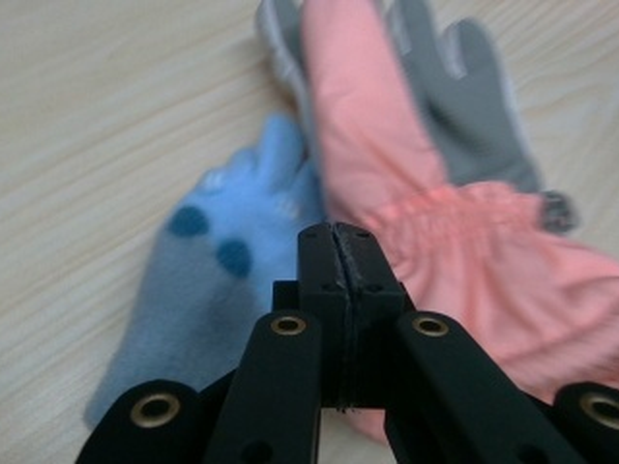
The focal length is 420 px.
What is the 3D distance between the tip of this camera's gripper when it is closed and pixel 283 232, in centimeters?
4.8

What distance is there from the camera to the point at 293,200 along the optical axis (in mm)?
170

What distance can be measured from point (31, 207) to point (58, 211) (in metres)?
0.01

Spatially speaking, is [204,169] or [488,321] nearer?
[488,321]

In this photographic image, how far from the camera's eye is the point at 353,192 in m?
0.16

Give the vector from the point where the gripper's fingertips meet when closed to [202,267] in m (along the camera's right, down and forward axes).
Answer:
(-0.041, 0.005, 0.022)

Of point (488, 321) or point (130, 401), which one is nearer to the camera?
point (130, 401)

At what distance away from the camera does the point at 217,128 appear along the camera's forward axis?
196 millimetres

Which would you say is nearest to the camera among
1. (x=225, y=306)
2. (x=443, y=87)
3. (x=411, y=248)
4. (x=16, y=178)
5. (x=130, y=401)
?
(x=130, y=401)

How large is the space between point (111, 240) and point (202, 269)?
5.2cm

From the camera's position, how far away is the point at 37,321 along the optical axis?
0.470ft

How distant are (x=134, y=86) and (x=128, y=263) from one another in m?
0.10

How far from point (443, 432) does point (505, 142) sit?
6.85 inches

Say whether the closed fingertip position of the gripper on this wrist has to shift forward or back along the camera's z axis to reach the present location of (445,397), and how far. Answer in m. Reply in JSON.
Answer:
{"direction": "back", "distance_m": 0.057}

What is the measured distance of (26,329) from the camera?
0.464 ft

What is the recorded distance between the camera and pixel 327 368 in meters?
0.08

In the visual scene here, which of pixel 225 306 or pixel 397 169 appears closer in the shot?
pixel 225 306

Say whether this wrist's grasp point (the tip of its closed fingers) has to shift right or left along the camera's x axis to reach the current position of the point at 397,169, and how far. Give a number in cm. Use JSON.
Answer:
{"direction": "right", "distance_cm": 2.7}

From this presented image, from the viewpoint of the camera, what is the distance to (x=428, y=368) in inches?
2.42

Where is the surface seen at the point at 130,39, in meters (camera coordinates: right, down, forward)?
(-0.098, -0.106, 0.225)

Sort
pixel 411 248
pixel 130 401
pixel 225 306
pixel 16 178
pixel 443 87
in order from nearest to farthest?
pixel 130 401
pixel 225 306
pixel 411 248
pixel 16 178
pixel 443 87

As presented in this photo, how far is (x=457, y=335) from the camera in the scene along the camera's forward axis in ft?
0.23

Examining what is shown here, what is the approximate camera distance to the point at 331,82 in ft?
0.55

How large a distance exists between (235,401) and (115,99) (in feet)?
0.62

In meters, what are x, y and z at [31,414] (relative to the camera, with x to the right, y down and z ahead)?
(-0.088, 0.058, 0.128)

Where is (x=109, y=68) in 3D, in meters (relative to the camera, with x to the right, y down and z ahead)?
(-0.104, -0.085, 0.212)

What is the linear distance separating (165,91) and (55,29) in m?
0.08
